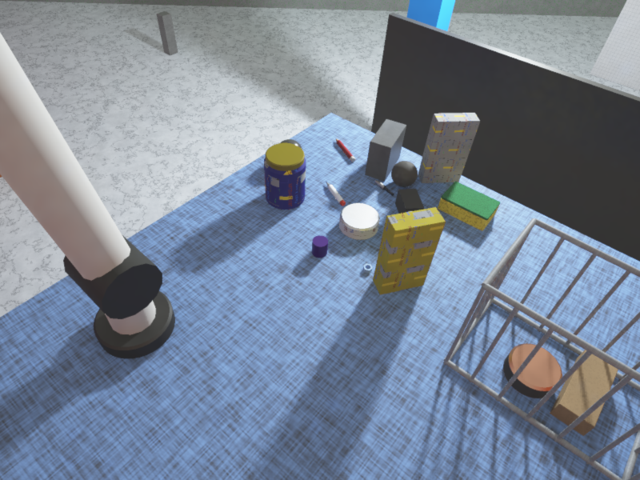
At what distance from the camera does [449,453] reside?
67.4cm

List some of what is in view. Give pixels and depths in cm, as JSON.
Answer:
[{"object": "cylinder", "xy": [319, 246], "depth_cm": 89.9}, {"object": "box", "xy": [407, 250], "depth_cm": 78.7}, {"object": "can", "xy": [359, 222], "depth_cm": 95.2}]

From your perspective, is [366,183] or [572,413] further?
[366,183]

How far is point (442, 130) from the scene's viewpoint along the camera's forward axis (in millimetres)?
998

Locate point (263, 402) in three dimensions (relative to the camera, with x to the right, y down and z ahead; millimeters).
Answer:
(-88, 255, 713)

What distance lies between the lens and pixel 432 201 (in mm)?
1062

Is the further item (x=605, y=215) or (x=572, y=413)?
(x=605, y=215)

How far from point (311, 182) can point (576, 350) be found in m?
0.64

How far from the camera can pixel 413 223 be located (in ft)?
2.47

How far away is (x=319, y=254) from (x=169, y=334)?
0.32 m

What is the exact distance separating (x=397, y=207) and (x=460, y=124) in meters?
0.23

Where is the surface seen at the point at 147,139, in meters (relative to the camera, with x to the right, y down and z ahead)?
(-0.963, -0.561, 2.542)

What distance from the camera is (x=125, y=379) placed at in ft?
2.39

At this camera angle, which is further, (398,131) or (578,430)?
(398,131)

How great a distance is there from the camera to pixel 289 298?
0.85 m

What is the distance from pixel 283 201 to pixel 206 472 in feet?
1.79

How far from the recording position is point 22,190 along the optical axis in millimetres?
495

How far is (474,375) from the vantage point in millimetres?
736
